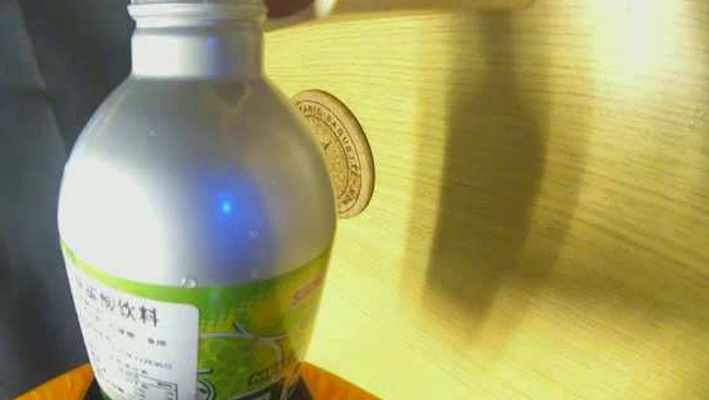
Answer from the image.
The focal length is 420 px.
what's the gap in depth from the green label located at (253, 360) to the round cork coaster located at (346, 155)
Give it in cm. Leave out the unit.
18.6
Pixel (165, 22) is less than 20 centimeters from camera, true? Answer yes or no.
yes
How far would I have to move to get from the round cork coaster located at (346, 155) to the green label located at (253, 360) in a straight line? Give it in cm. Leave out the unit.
20.1
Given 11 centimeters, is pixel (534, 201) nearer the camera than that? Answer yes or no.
no
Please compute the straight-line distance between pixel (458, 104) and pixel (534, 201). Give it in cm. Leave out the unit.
6.2
